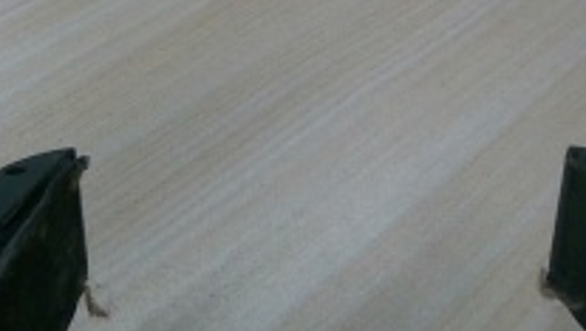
From the viewpoint of this photo, pixel (18, 35) is 16.2 cm away.
Pixel (18, 35) and pixel (477, 137) sit about 12.3 cm from each other.
In camera coordinates, pixel (448, 182) has a depth of 14.6 cm.
Pixel (567, 233) and pixel (366, 18) sit about 9.5 cm from each other.
